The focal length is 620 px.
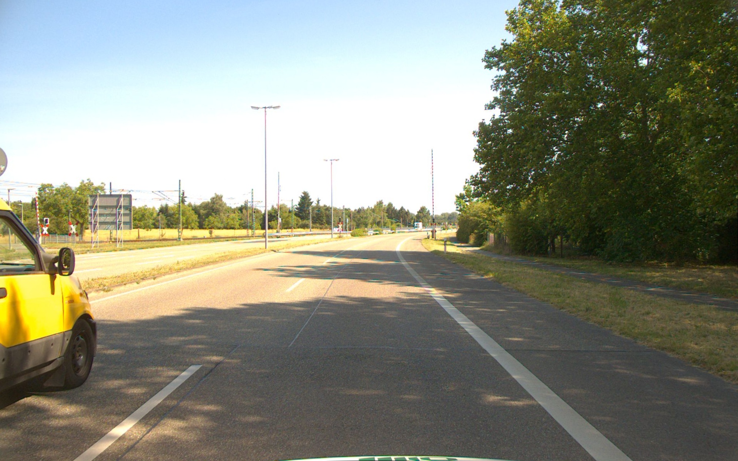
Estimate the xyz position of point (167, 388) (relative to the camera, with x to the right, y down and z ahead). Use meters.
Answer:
(-2.00, 1.49, 5.97)

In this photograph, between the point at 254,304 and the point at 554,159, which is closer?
the point at 254,304

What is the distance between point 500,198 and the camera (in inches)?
1349

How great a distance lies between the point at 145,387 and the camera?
598 centimetres

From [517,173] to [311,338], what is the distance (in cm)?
2576

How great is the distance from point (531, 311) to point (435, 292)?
144 inches

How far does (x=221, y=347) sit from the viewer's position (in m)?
7.91

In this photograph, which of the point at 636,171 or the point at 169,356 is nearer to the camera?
the point at 169,356

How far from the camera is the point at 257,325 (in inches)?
382

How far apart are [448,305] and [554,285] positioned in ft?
19.4

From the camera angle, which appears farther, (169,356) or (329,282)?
(329,282)

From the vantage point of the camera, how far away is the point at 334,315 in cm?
1081

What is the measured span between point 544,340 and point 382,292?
666cm

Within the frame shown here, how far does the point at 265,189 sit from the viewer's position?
45.4 meters

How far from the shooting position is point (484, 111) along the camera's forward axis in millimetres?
36980

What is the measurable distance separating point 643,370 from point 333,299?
7.60 m

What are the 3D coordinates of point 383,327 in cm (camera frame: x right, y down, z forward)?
(12, 149, 968)

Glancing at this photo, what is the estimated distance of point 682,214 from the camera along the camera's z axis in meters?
29.9

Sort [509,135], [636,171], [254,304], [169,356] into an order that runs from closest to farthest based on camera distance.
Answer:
[169,356] → [254,304] → [636,171] → [509,135]

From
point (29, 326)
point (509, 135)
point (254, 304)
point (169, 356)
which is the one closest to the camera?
point (29, 326)

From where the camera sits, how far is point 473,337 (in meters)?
8.79

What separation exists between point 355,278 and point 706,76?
12847 millimetres

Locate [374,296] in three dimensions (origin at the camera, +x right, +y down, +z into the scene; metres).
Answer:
(-0.01, 1.51, 14.22)
